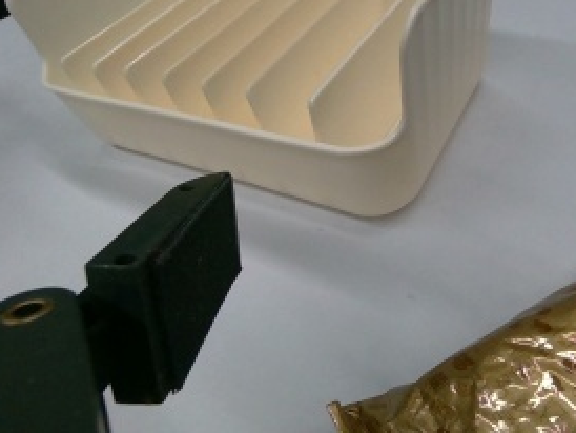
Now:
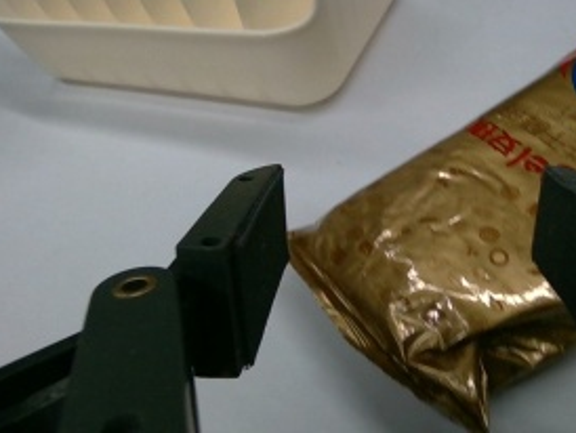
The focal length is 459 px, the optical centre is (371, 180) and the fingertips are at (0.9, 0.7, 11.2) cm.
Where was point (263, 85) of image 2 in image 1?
[329, 193]
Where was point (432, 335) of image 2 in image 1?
out of view
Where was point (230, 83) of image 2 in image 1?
[292, 183]
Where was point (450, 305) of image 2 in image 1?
out of view
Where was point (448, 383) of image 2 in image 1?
out of view
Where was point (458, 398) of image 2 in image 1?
out of view
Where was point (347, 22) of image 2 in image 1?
[431, 129]
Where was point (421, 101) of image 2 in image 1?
[508, 224]
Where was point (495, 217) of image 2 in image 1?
out of view
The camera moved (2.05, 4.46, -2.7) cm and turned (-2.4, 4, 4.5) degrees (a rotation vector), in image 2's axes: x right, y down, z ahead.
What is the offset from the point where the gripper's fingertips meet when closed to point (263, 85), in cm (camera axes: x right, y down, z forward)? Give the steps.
Same point in image 1: (329, 193)
Lens distortion: small
With the camera's turn undone = (329, 193) rotated by (2.4, -4, -4.5) degrees = (297, 178)
Shift in y = 178 − 85 = 93 px
Pixels from centre = 178 − 180 = -2 px
Depth = (focal length × move down − pixels from centre × move ahead) ÷ shift = (459 × 4.46 − (-2) × (-2.7)) ÷ 93 = (2047.14 − 5.4) ÷ 93 = 2041.74 ÷ 93 = 22.0 cm
Right of the camera = (x − centre x) × depth ÷ focal length = (263 − 371) × 22.0 ÷ 459 = -5.2 cm
Down from the camera = (y − centre y) × depth ÷ focal length = (85 − 180) × 22.0 ÷ 459 = -4.6 cm
From the fingertips = (right, down, depth) − fingertips = (-5.2, -4.6, 22.0) − (0.9, 0.7, 11.2) = (-6.1, -5.3, 10.8) cm
Is that point where the fingertips would close? no
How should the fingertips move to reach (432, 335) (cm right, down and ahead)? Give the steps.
Same point in image 1: out of view, so can't triangulate
Depth ≈ 12.4 cm
Right of the camera = (x − centre x) × depth ÷ focal length = (432 − 371) × 12.4 ÷ 459 = 1.6 cm
Down from the camera = (y − centre y) × depth ÷ focal length = (335 − 180) × 12.4 ÷ 459 = 4.2 cm
From the fingertips = (right, down, depth) − fingertips = (1.6, 4.2, 12.4) − (0.9, 0.7, 11.2) = (0.7, 3.5, 1.2) cm
Is that point where the fingertips would close? no
